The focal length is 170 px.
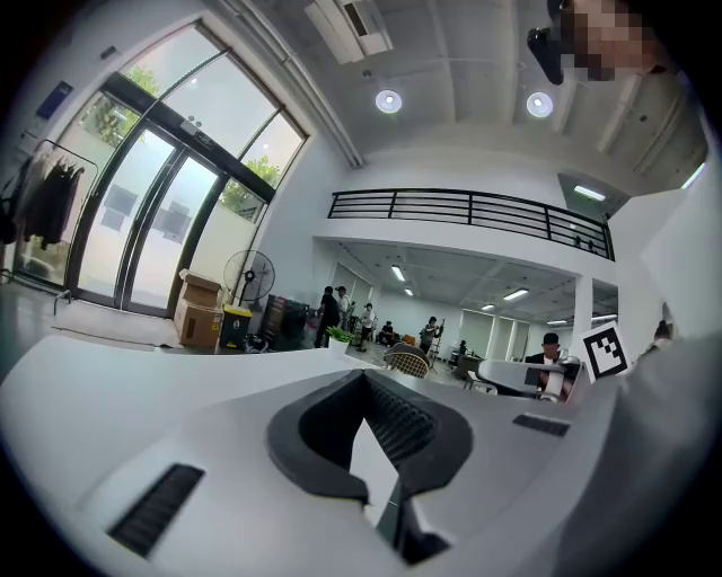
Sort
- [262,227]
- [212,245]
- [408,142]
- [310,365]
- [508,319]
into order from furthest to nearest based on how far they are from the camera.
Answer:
[508,319] > [408,142] > [262,227] > [212,245] > [310,365]

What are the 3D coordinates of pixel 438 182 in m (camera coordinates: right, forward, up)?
(1.585, 3.009, 2.189)

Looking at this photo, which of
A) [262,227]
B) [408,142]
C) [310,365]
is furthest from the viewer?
[408,142]

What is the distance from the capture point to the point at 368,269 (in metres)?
6.106

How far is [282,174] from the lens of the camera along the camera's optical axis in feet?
9.537

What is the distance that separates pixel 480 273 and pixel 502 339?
3.989 m

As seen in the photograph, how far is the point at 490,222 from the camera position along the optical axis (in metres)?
2.479

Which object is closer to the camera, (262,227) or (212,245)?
(212,245)

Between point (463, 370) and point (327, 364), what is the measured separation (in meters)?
5.389

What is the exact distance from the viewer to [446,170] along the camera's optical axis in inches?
117.83

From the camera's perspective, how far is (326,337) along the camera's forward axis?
3.575m

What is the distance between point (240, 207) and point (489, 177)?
4.704 meters

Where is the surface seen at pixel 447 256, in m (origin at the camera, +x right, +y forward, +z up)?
(1.834, 3.382, 0.674)

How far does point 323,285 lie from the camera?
14.242 ft

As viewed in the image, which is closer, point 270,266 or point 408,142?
point 270,266

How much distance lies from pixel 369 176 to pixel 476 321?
6052 mm

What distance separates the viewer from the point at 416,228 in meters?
2.779

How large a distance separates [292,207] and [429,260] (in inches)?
126.29

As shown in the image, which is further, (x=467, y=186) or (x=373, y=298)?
(x=373, y=298)

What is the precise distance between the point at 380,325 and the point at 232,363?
6271 millimetres

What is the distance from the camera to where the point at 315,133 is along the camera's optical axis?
2981 millimetres

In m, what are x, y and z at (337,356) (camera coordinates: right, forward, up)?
(-0.122, 0.846, -0.359)

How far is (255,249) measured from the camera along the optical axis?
8.657 feet
